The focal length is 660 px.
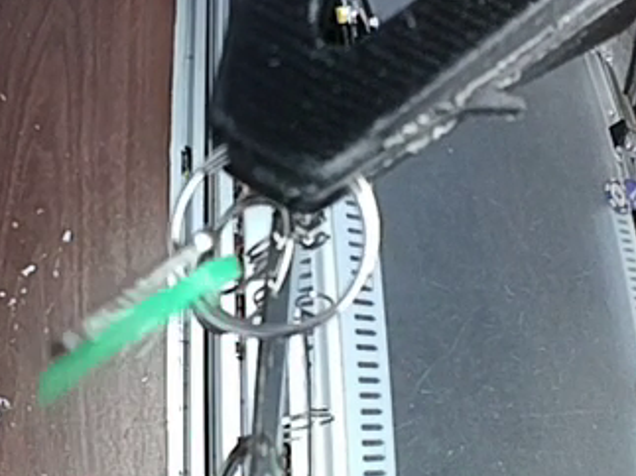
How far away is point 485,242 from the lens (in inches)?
22.26

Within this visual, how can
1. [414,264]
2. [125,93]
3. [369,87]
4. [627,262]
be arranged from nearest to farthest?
[369,87] < [125,93] < [414,264] < [627,262]

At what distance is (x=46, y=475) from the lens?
33.2cm

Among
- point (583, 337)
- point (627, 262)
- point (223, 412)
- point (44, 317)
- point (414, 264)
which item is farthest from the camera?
point (627, 262)

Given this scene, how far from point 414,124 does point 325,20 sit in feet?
0.051

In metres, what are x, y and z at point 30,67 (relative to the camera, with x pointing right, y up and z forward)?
(-0.194, 0.116, 0.410)

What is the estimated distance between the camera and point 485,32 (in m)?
0.068

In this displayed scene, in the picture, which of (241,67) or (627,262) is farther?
(627,262)

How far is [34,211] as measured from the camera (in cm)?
37.9

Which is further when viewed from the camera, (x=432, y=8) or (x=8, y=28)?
(x=8, y=28)

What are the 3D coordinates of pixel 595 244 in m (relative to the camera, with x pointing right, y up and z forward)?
(0.291, -0.010, 0.654)

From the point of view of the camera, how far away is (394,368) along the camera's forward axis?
1.551ft

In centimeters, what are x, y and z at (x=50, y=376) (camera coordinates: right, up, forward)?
(-14.7, -7.9, 34.2)

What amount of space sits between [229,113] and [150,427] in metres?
0.341

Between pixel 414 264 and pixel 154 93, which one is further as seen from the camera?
pixel 414 264

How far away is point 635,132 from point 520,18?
0.783m

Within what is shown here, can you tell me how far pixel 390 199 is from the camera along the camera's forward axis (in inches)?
20.71

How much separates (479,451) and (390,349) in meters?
0.111

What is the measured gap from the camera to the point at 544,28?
0.237ft

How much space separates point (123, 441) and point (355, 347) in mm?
176

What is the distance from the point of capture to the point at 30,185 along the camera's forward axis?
0.384m

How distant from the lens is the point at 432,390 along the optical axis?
48.3 centimetres

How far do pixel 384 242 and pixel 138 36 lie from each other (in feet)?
0.799
